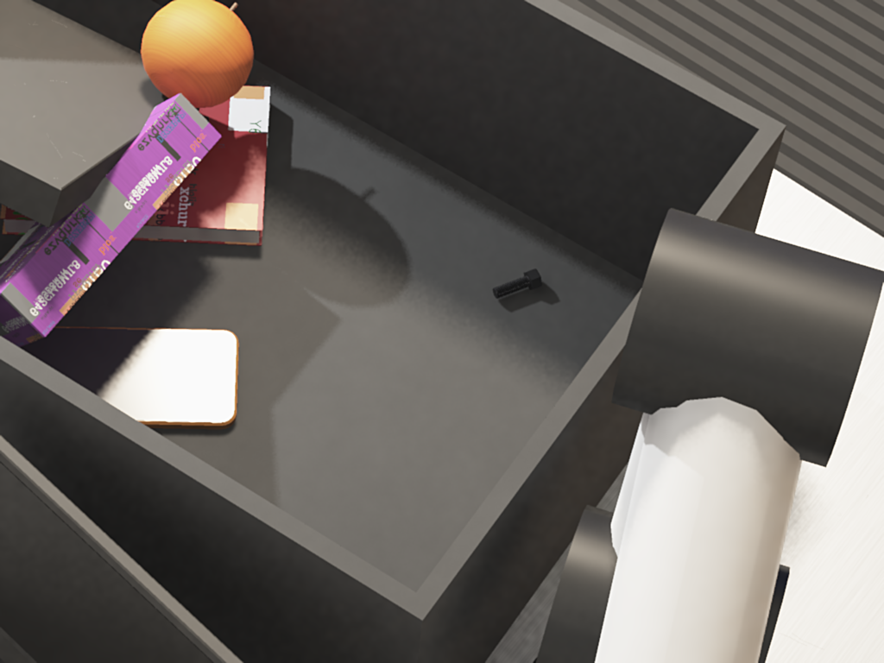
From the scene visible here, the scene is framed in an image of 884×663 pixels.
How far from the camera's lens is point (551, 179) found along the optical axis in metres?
1.84

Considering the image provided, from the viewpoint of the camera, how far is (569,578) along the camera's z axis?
1504mm

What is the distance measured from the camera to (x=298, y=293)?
1.85 m

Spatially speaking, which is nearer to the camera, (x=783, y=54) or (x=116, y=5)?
(x=116, y=5)

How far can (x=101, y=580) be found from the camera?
1539 mm

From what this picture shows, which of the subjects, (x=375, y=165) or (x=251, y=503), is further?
(x=375, y=165)

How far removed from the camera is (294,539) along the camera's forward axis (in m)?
1.51

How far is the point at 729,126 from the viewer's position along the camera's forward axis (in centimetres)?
168.6

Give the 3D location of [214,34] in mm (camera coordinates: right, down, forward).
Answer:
(-147, -192, 1795)

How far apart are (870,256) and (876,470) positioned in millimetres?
167

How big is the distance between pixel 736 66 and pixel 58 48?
1.20 m

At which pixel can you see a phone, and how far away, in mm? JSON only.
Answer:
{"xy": [151, 371], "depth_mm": 1799}

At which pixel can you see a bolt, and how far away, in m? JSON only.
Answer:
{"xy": [519, 284], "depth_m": 1.850}

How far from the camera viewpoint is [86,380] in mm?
1792

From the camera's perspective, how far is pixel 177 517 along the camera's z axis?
1578 millimetres

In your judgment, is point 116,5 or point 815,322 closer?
point 815,322

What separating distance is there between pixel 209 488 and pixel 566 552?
321 mm

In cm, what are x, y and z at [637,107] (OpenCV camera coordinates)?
(12.2, -13.9, 172.6)

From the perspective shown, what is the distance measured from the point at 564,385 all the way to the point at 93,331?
1.016 feet
